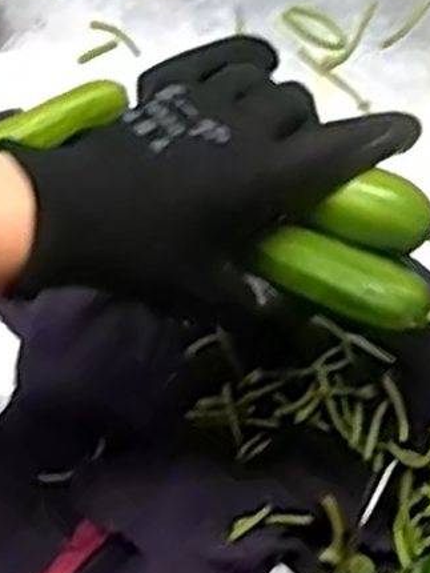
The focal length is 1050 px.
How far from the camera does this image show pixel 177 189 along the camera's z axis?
1.243 feet

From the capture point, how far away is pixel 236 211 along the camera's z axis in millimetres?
391

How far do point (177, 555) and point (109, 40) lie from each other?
0.29 meters

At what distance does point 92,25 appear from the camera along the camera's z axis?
0.59 meters

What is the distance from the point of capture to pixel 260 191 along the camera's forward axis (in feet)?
1.29

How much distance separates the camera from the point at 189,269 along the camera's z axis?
0.40m

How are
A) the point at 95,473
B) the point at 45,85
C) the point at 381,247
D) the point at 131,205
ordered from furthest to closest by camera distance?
the point at 45,85
the point at 95,473
the point at 381,247
the point at 131,205

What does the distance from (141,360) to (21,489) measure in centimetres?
8.7

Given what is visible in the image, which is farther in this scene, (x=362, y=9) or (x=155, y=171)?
(x=362, y=9)

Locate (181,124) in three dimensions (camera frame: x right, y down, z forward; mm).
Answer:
(-13, -61, 395)

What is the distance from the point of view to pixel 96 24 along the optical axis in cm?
59.1

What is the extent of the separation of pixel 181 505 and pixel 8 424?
98mm

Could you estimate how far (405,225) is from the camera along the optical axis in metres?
0.41

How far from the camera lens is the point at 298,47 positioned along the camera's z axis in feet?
1.94

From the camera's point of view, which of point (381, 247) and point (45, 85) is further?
point (45, 85)

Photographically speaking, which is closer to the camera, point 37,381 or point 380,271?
point 380,271

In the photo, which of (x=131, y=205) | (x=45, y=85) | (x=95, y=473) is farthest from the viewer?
(x=45, y=85)

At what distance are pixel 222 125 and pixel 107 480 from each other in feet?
0.66

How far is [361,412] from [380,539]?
2.43 inches

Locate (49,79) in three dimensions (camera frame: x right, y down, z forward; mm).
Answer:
(-93, -117, 586)

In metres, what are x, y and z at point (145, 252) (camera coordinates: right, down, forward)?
(-0.026, -0.013, 0.386)

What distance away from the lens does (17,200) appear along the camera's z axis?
373mm

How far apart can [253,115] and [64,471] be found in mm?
212
